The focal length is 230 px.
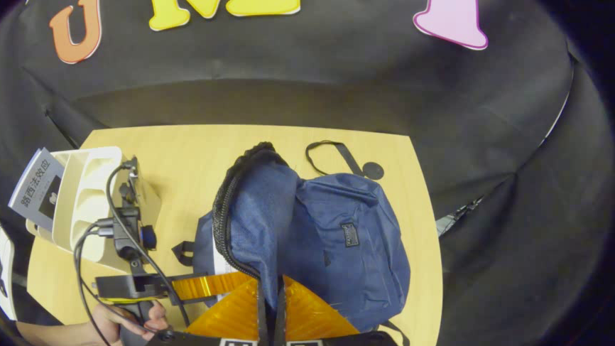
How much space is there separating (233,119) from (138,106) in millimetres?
317

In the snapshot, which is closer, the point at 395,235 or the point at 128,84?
the point at 395,235

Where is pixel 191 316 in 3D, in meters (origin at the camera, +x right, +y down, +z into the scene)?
(-0.213, 0.310, 0.325)

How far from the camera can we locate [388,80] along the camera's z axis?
47.7cm

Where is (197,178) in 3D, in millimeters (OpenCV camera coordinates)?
(-267, 11, 529)

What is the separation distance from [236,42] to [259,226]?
0.465m

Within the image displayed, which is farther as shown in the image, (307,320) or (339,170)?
(339,170)

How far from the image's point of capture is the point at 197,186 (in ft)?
1.690

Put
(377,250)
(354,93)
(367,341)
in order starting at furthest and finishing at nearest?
(354,93) → (377,250) → (367,341)

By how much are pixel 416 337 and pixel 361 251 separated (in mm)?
270

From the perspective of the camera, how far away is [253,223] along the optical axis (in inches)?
5.38

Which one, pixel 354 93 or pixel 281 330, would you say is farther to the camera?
pixel 354 93

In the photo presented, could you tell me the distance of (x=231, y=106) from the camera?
0.583 metres

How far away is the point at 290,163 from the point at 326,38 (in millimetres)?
342

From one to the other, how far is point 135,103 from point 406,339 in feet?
3.262

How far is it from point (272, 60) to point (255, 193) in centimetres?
42.3

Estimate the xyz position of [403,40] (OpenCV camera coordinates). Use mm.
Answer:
(204, -302, 372)

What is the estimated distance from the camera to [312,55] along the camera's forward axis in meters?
0.437

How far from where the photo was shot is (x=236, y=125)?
2.145 feet

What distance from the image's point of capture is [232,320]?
0.080 meters

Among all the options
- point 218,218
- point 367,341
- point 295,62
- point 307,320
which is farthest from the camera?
point 295,62

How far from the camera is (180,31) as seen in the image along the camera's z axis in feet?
1.220

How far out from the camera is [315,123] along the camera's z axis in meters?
0.649
